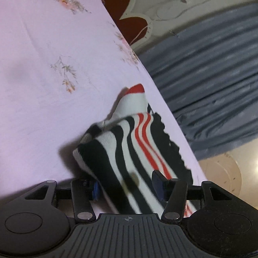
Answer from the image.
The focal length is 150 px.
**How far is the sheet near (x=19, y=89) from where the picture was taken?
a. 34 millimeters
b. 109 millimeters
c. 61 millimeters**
b

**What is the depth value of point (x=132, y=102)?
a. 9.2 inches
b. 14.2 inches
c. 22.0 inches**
a

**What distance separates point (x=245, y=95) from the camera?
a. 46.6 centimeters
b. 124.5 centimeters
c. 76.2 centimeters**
b

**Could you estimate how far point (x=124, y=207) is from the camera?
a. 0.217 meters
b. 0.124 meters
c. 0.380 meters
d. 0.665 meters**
b

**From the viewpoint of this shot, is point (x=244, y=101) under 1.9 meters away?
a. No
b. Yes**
b

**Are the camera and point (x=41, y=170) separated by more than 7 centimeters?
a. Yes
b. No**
a

